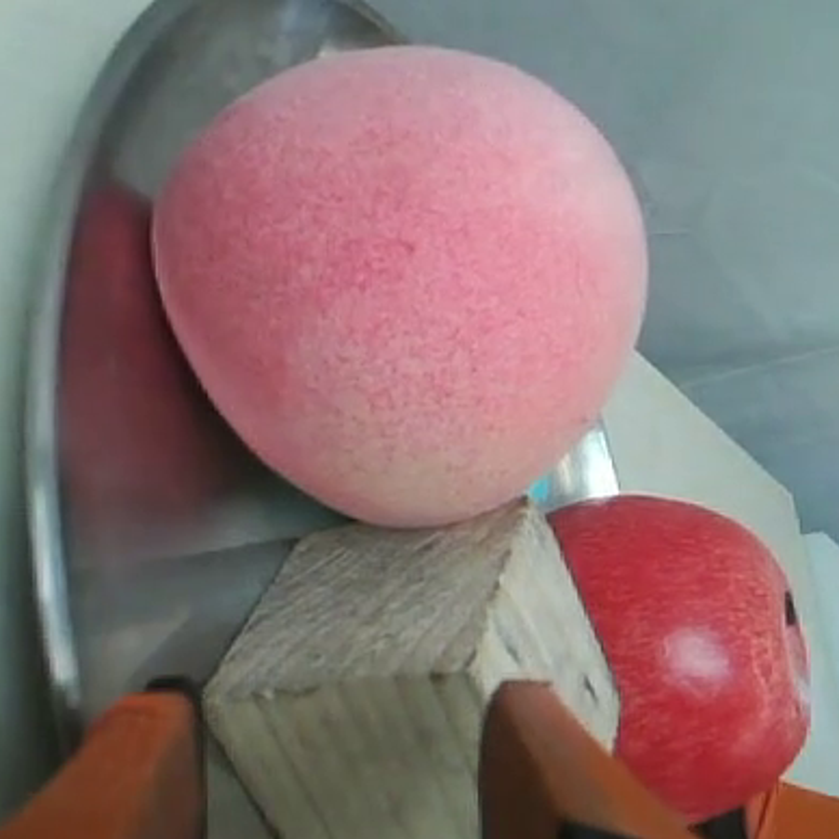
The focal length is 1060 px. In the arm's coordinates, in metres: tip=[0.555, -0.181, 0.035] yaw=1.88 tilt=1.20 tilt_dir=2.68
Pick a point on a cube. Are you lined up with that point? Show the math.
Cube: pixel (401, 695)
Going straight down, the gripper lands at: (18, 778)
Offset right in the image ≈ 0.029 m
Offset up in the image ≈ 0.012 m
Image right, in the arm's axes = (cos(yaw), sin(yaw)) = (cos(1.88), sin(1.88)) = (-0.304, 0.953)
Image up, in the arm's axes = (-sin(yaw), cos(yaw)) = (-0.953, -0.304)
Move = offset right × image right + offset up × image up = 0.029 × (-0.304, 0.953) + 0.012 × (-0.953, -0.304) = (-0.020, 0.024) m
New position = tip + move = (0.555, -0.181) + (-0.020, 0.024) = (0.535, -0.157) m
Length of the move = √((-0.020)² + 0.024²) = 0.031 m
Lined up (within 0.02 m)? 0.031 ≥ 0.02, so no
